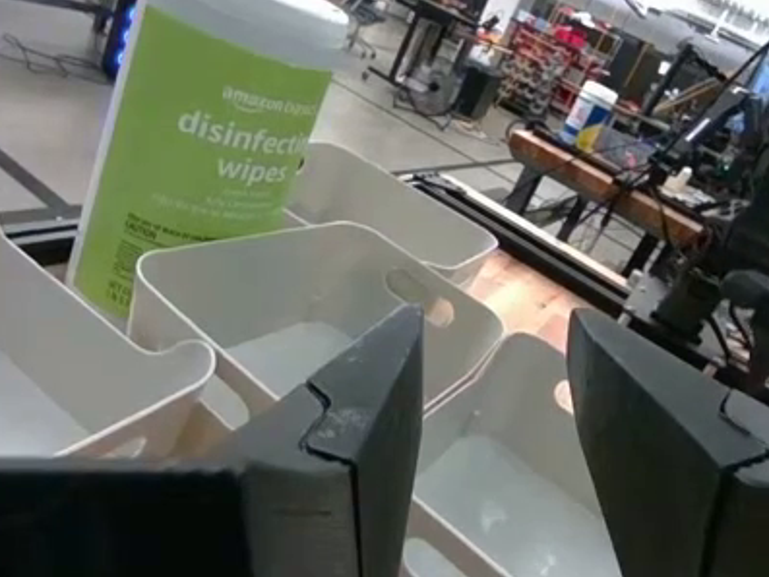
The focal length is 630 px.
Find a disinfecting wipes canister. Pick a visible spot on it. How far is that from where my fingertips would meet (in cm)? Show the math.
Where the fingertips would meet: at (502, 347), depth: about 11.0 cm
Disinfecting wipes canister: at (235, 35), depth: about 29.6 cm
Forward = object depth - fingertip depth = 29.6 - 11.0 = 18.6 cm
Right of the fingertips: about -10.9 cm
Down from the fingertips: about -11.5 cm
Total distance = sqrt(forward^2 + right^2 + down^2) = sqrt(18.6^2 + (-10.9)^2 + (-11.5)^2) = 24.4 cm
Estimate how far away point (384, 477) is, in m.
0.071
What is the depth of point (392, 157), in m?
3.568
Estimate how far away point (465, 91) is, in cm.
502.7
